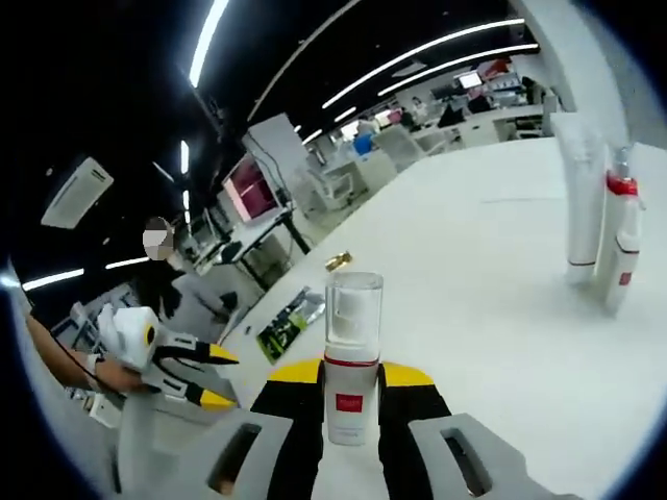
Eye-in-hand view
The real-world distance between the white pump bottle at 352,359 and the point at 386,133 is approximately 199 centimetres.
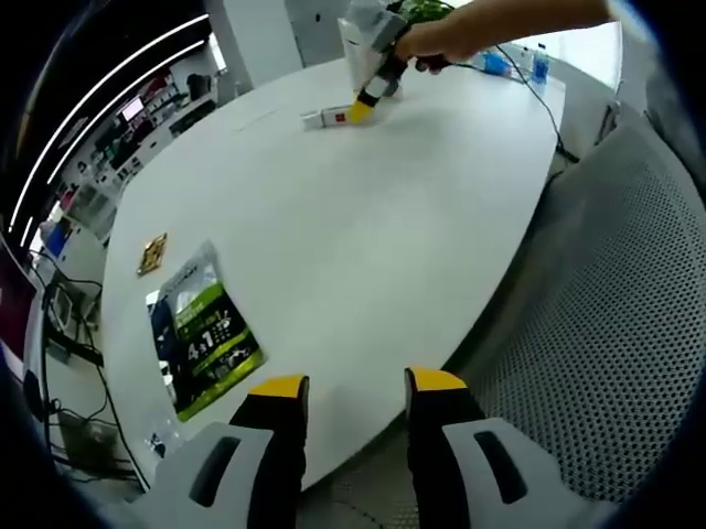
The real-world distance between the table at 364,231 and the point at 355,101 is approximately 21 centimetres.
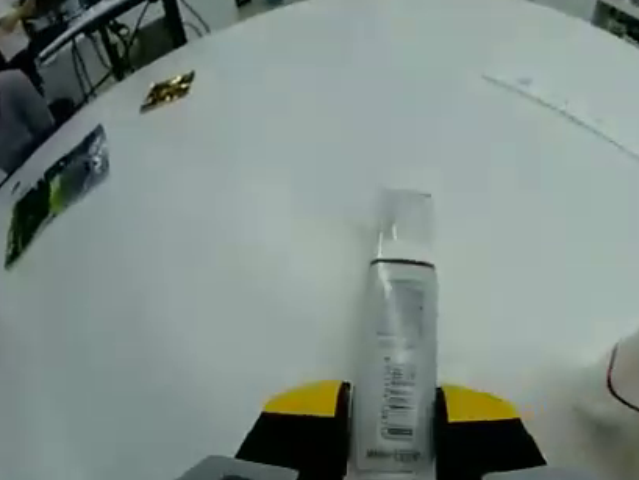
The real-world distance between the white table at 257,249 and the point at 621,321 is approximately 20 centimetres.
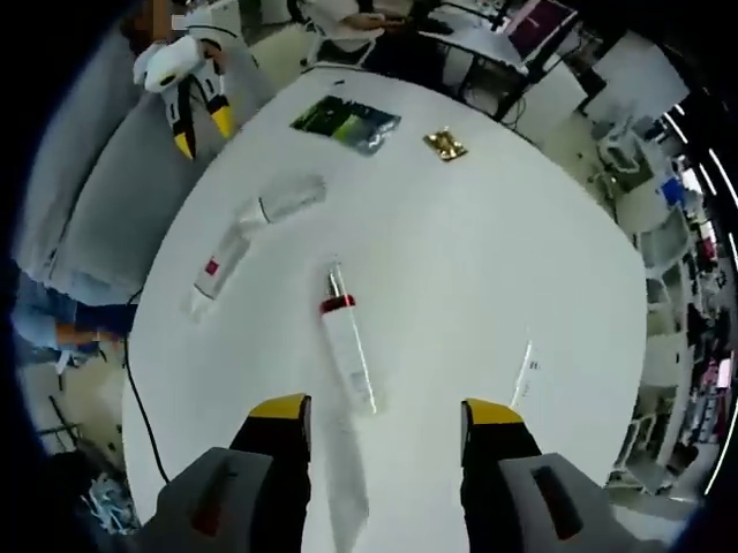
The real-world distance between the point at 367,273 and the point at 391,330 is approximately 7 centimetres.
